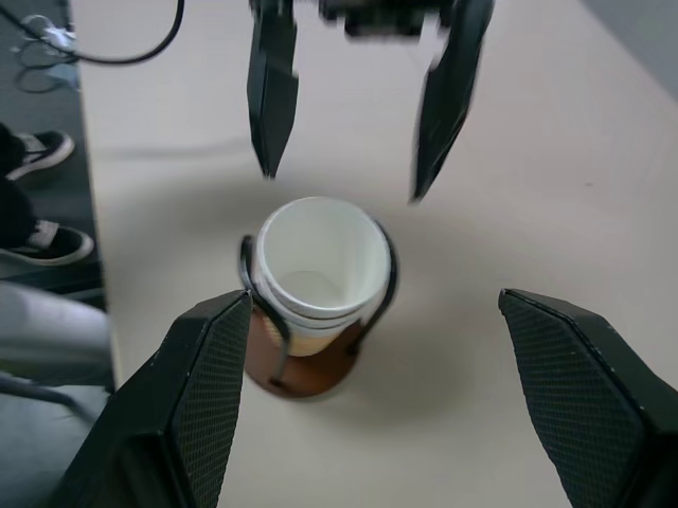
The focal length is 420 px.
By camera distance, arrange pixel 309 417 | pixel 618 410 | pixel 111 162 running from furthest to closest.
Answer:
pixel 111 162 > pixel 309 417 > pixel 618 410

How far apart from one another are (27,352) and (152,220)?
0.208 metres

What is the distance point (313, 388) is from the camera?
0.314m

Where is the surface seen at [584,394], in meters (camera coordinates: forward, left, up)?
(0.070, -0.042, -0.024)

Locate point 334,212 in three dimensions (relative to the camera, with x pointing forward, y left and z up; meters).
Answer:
(0.239, 0.000, 0.024)

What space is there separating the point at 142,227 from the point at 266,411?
0.616 ft

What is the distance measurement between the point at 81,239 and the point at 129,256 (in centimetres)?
88.8

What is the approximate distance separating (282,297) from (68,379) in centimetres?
41.9

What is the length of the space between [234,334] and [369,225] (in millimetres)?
155

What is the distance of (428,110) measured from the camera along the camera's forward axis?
0.160m

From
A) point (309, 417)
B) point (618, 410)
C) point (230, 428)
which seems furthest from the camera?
point (309, 417)

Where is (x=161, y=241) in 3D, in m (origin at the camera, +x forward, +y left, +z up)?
(0.356, 0.147, 0.010)

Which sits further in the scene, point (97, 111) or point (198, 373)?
point (97, 111)

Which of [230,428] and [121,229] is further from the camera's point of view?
[121,229]

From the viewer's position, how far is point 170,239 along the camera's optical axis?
14.10 inches

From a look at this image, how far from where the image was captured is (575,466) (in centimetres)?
7.3

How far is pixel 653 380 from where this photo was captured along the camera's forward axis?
6.4 cm

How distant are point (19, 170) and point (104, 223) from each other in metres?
1.036

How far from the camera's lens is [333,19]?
0.177 metres

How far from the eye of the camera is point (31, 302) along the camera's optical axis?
431mm

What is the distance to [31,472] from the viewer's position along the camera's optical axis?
900 mm

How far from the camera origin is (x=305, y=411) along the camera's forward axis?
1.029 feet

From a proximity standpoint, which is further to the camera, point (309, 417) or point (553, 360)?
point (309, 417)
